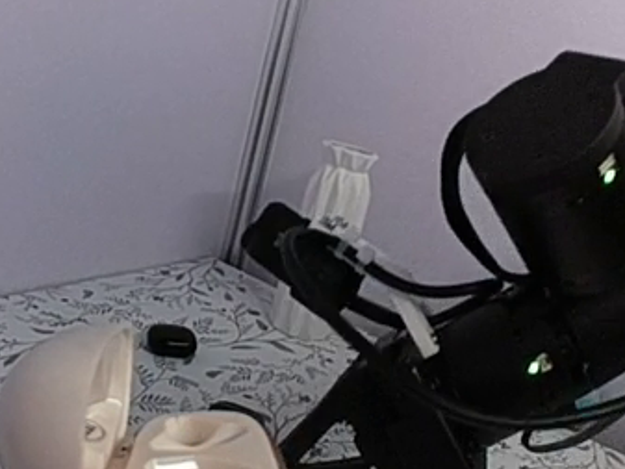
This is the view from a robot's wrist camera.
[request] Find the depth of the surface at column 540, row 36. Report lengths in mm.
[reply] 755 millimeters.
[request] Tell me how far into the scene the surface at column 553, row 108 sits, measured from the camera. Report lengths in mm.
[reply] The surface at column 553, row 108 sits about 202 millimeters away.
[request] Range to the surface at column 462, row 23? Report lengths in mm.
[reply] I'd estimate 805 millimeters.
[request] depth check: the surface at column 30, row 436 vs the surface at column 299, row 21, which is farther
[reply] The more distant is the surface at column 299, row 21.
